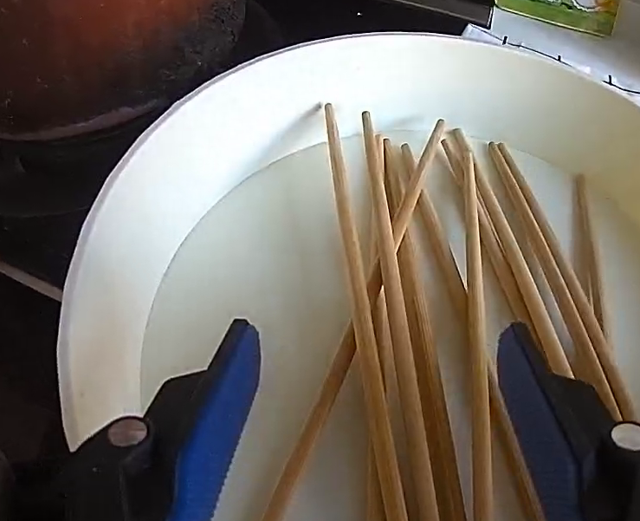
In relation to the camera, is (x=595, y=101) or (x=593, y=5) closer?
(x=595, y=101)

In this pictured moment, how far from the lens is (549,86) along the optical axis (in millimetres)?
248

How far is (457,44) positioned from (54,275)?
23.3 centimetres

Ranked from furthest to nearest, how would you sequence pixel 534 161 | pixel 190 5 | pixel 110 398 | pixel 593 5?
pixel 593 5, pixel 534 161, pixel 190 5, pixel 110 398

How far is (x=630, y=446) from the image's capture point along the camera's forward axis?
0.069m

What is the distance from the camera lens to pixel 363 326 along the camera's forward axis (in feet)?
0.650

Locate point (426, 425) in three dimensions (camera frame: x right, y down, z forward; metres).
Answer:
(0.038, 0.062, 0.189)

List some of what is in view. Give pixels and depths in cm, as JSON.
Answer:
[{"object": "round white basin", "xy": [104, 241], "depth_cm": 17.0}]

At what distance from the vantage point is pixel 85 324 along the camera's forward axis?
0.151m

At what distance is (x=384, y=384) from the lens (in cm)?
19.5

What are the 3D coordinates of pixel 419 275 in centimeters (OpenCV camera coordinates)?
(4.3, 0.7, 22.5)

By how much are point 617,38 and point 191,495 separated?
1.787 feet

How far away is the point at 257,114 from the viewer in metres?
0.236

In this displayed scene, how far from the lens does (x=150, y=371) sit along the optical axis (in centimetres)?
19.6

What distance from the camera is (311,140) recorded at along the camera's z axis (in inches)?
10.54

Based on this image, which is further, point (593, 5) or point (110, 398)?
point (593, 5)

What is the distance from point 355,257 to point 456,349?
0.184ft

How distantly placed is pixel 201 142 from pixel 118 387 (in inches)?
4.19
